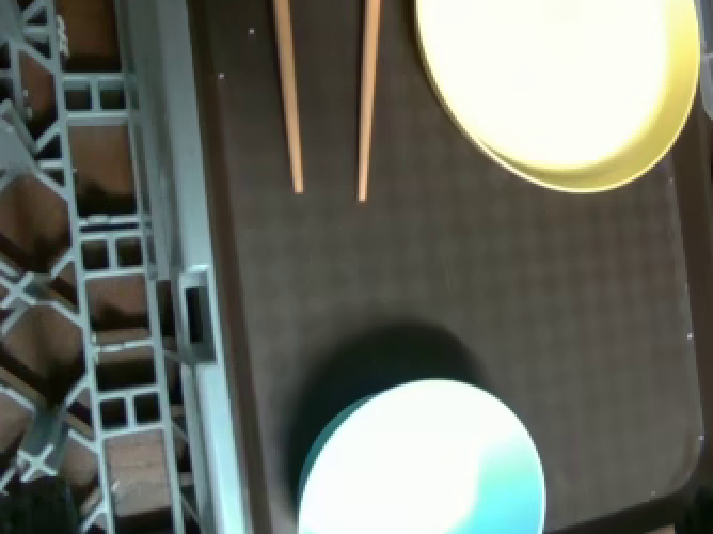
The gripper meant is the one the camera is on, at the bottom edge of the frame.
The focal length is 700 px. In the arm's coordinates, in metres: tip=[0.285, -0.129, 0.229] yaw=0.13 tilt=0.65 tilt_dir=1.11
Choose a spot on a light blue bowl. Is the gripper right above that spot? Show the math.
Light blue bowl: pixel (421, 483)
Going straight down, the gripper lands at: (206, 402)
Error right in the picture ≈ 0.122 m
Error up in the picture ≈ -0.055 m
Picture right, in the arm's axes = (cos(yaw), sin(yaw)) = (cos(0.13), sin(0.13)) = (0.992, 0.130)
Picture up, in the arm's axes = (-sin(yaw), cos(yaw)) = (-0.130, 0.992)
Move = error right × picture right + error up × picture up = 0.122 × (0.992, 0.130) + (-0.055) × (-0.130, 0.992) = (0.128, -0.039) m
Goal = tip + move = (0.285, -0.129) + (0.128, -0.039) = (0.413, -0.168) m
Length of the move = √(0.128² + (-0.039)²) = 0.134 m
Lined up (within 0.02 m)? 0.134 ≥ 0.02, so no
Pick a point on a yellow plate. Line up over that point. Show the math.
Yellow plate: pixel (553, 3)
Going straight down, the gripper lands at: (206, 402)
Error right in the picture ≈ 0.201 m
Error up in the picture ≈ 0.208 m
Picture right, in the arm's axes = (cos(yaw), sin(yaw)) = (cos(0.13), sin(0.13)) = (0.992, 0.130)
Picture up, in the arm's axes = (-sin(yaw), cos(yaw)) = (-0.130, 0.992)
Move = error right × picture right + error up × picture up = 0.201 × (0.992, 0.130) + 0.208 × (-0.130, 0.992) = (0.172, 0.232) m
Goal = tip + move = (0.285, -0.129) + (0.172, 0.232) = (0.457, 0.103) m
Length of the move = √(0.172² + 0.232²) = 0.289 m
Lined up already (within 0.02 m)? 0.289 ≥ 0.02, so no
